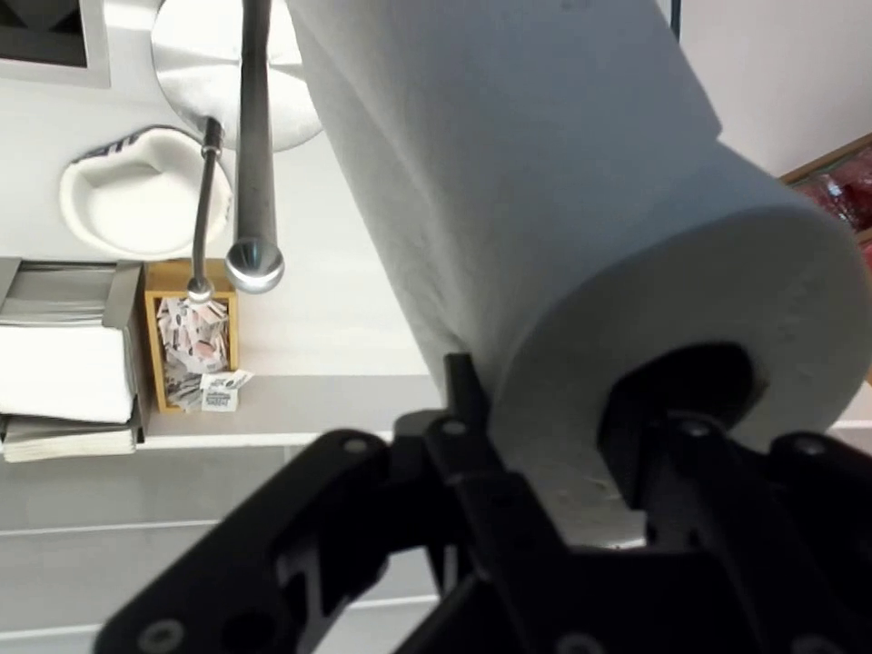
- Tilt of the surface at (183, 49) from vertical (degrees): 88
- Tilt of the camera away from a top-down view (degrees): 42
